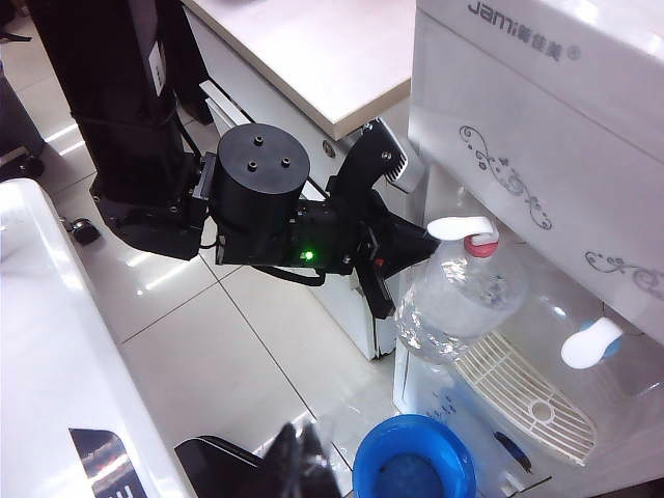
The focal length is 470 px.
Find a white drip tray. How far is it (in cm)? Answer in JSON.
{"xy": [524, 390], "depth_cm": 48.4}
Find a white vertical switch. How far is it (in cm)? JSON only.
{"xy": [457, 226], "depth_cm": 33.6}
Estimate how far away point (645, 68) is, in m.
0.195
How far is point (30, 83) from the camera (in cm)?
195.1
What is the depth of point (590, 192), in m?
0.253
